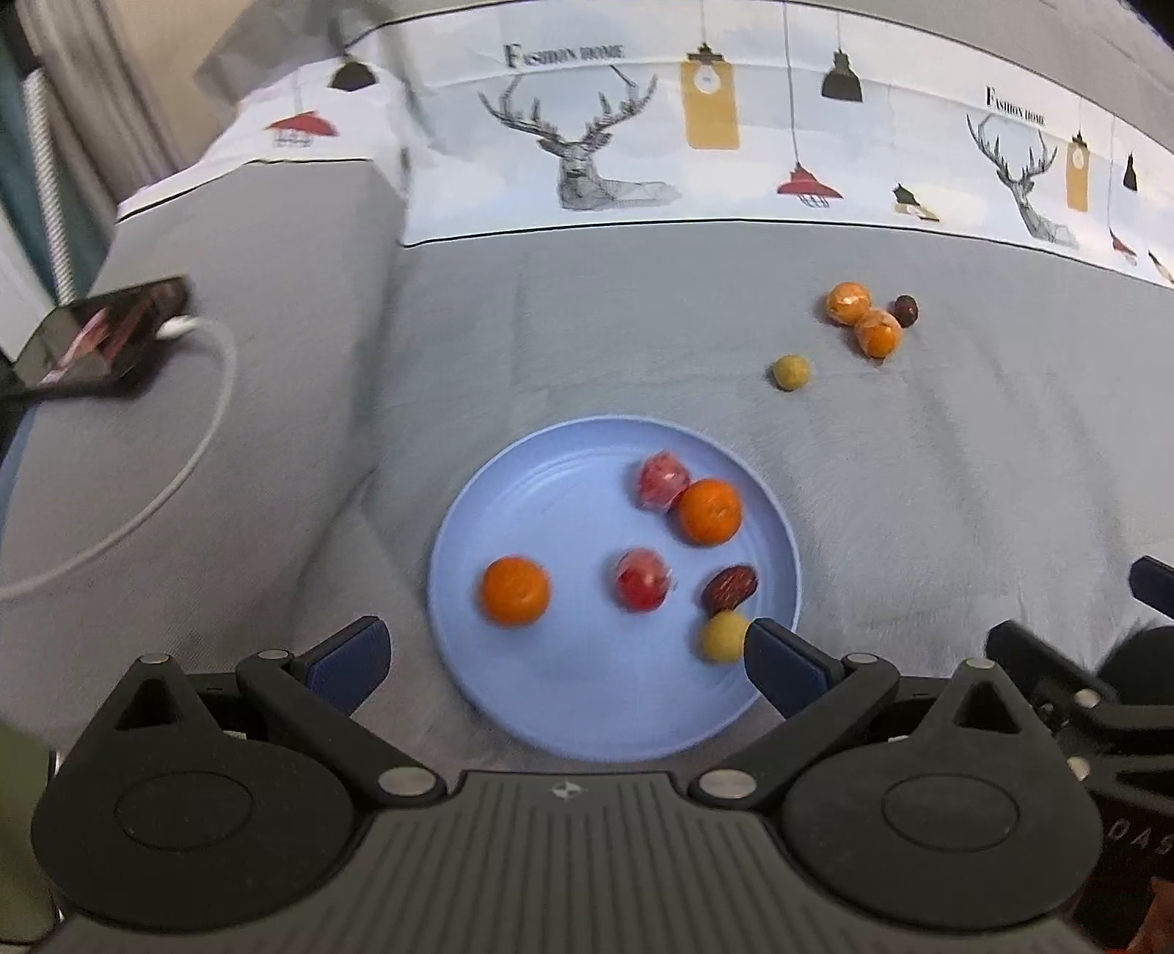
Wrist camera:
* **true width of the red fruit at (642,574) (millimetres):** 28
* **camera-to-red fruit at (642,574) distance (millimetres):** 275
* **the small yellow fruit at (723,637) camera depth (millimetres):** 263
